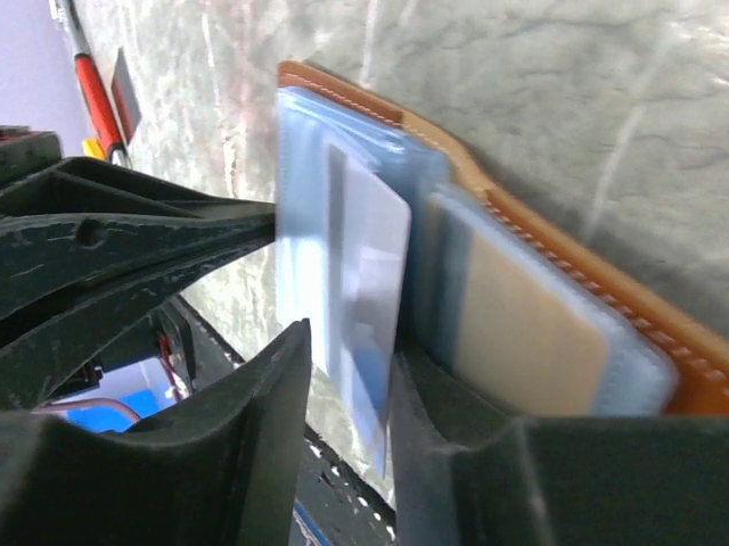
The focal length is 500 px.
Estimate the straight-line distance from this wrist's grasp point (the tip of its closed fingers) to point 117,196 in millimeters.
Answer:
91

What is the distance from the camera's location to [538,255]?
9.2 cm

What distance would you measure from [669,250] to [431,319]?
54 millimetres

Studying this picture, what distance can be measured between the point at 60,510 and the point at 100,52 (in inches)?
19.61

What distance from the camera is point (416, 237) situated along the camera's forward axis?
0.12 meters

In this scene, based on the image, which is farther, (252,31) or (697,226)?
(252,31)

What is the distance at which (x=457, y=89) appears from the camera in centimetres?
11.0

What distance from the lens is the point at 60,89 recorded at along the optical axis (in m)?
0.63

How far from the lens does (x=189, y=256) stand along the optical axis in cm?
16.3

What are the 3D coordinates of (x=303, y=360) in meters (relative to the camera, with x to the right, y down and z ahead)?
(-0.015, 0.022, 0.125)

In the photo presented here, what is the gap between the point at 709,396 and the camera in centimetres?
7.2

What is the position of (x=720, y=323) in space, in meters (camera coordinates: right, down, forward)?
(0.057, 0.008, 0.078)

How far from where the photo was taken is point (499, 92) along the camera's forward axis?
10.1 centimetres

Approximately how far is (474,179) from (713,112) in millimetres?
44

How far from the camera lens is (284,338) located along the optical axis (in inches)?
4.97

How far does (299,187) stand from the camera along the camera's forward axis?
0.15 m

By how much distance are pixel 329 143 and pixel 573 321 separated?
0.256 ft

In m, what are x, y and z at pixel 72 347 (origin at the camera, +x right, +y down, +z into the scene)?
(-0.079, 0.020, 0.133)

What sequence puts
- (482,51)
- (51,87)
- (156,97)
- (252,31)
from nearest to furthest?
(482,51) < (252,31) < (156,97) < (51,87)

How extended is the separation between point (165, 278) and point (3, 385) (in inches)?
2.13

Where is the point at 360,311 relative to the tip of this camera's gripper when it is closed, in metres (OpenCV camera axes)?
(0.004, -0.007, -0.012)

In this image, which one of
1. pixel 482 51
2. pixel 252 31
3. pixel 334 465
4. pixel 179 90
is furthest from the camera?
pixel 179 90

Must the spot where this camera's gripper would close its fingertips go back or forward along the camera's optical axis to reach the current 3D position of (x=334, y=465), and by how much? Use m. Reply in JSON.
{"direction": "forward", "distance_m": 0.082}

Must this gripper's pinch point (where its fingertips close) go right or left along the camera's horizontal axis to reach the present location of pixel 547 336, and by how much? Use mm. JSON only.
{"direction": "right", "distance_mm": 38}

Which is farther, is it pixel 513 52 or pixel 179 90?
pixel 179 90

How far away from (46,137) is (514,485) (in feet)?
0.62
